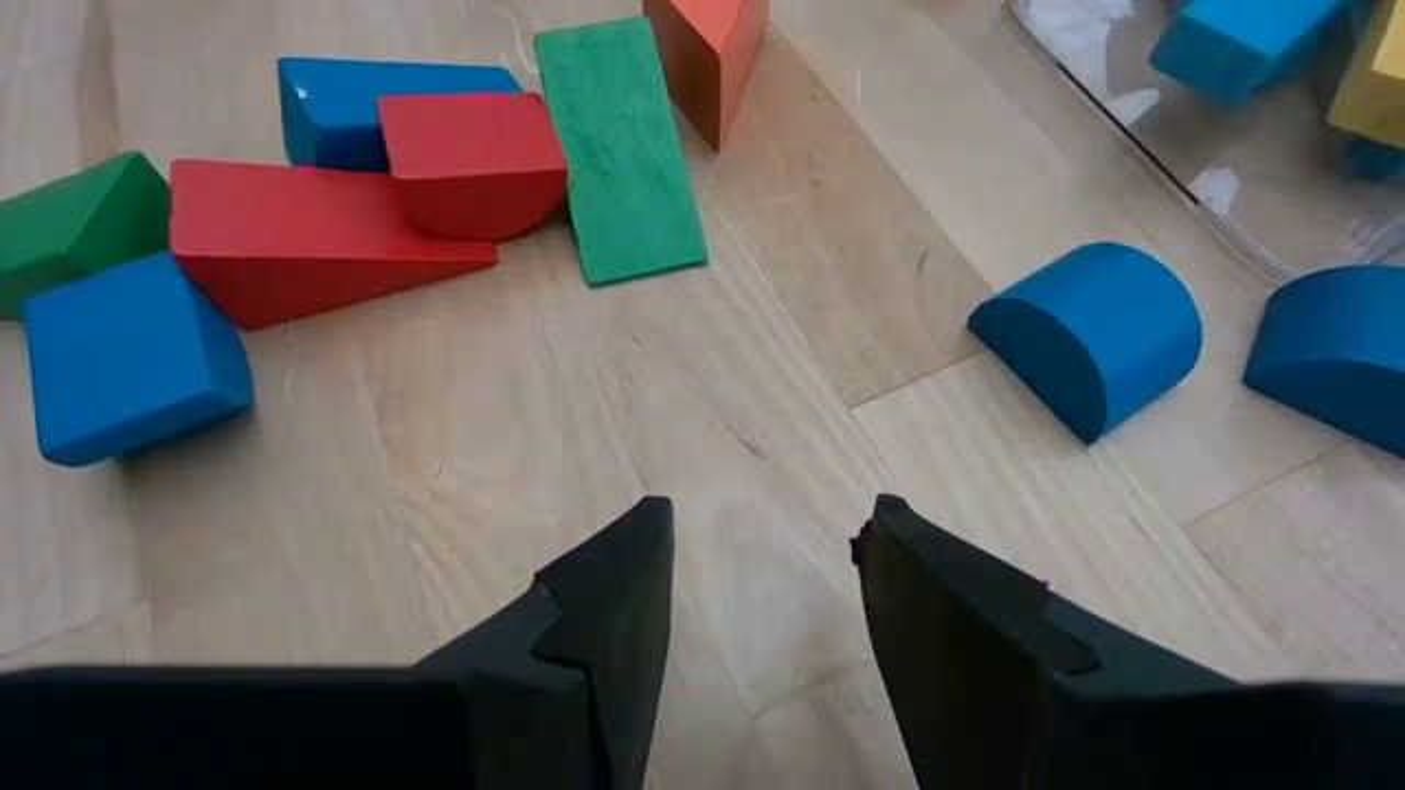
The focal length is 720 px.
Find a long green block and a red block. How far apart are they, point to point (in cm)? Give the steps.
Long green block: pixel (637, 220), depth ≈ 17.1 cm
Red block: pixel (295, 244), depth ≈ 15.2 cm
Gap across the image ≈ 7.2 cm
Depth gap = 17.1 - 15.2 = 1.9 cm
Distance = sqrt(gap across the image^2 + depth gap^2) = sqrt(7.2^2 + 1.9^2) = 7.4 cm
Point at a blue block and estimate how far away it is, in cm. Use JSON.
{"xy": [139, 363], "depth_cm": 13.5}
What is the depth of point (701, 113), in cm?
19.1
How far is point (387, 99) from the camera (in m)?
0.164
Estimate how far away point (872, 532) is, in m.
0.099
